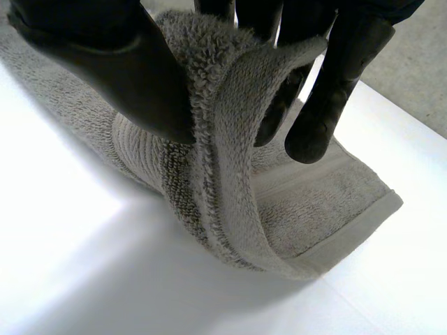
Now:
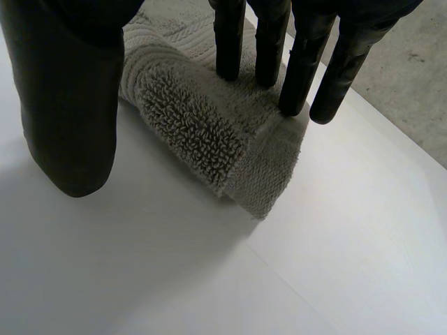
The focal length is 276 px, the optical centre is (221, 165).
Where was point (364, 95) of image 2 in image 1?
[425, 121]
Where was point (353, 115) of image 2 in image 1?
[412, 146]
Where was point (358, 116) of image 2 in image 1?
[417, 147]
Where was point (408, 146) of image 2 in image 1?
out of view
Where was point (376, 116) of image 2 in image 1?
[438, 142]
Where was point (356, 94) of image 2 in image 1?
[415, 121]
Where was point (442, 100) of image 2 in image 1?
out of view
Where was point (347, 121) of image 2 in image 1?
[405, 154]
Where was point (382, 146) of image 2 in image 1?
[443, 176]
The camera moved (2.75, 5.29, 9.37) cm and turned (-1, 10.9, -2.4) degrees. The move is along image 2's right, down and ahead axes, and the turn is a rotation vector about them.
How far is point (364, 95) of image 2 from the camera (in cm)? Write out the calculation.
Match in image 1: (425, 121)
Lens distortion: small
Corrected for the turn = (425, 121) rotated by (1, -10.9, 2.4) degrees = (355, 128)
Parallax in y = 128 - 95 = 33 px
Pixels from centre = 128 - 165 = -37 px
Depth = (focal length * move down - pixels from centre * move ahead) / parallax = (276 * 5.29 - (-37) * 9.37) / 33 = (1460.04 - (-346.69)) / 33 = 1806.73 / 33 = 54.7 cm
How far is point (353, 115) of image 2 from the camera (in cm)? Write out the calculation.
Match in image 1: (412, 146)
Lens distortion: small
Corrected for the turn = (412, 146) rotated by (1, -10.9, 2.4) degrees = (343, 150)
Parallax in y = 150 - 115 = 35 px
Pixels from centre = 150 - 165 = -15 px
Depth = (focal length * move down - pixels from centre * move ahead) / parallax = (276 * 5.29 - (-15) * 9.37) / 35 = (1460.04 - (-140.55)) / 35 = 1600.59 / 35 = 45.7 cm
